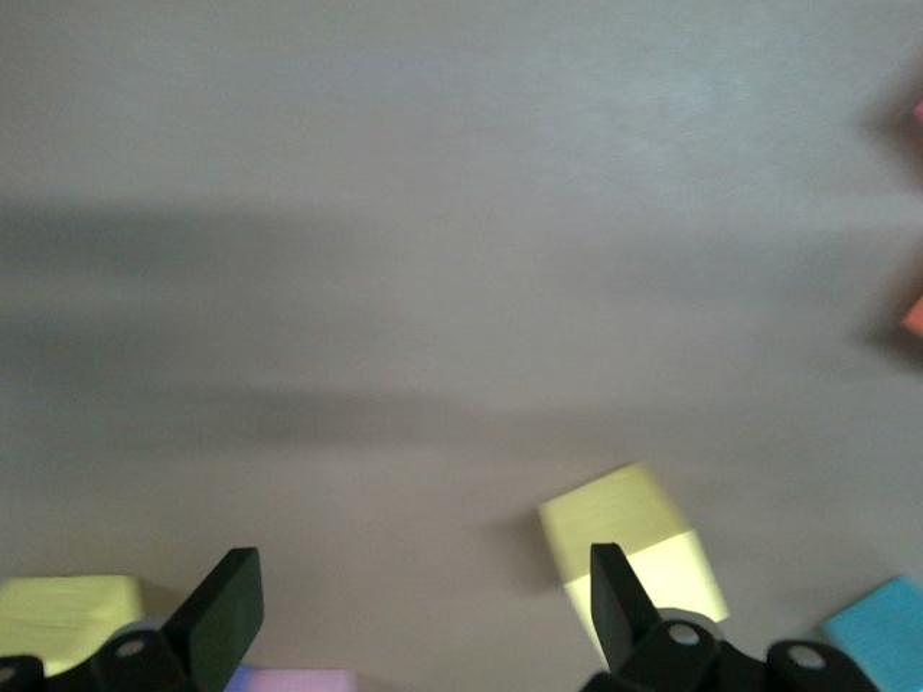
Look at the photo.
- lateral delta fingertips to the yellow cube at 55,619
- Left 197 millimetres
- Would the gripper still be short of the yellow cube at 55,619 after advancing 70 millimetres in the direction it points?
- Yes
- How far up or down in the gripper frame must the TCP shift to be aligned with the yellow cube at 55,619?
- Down 92 millimetres
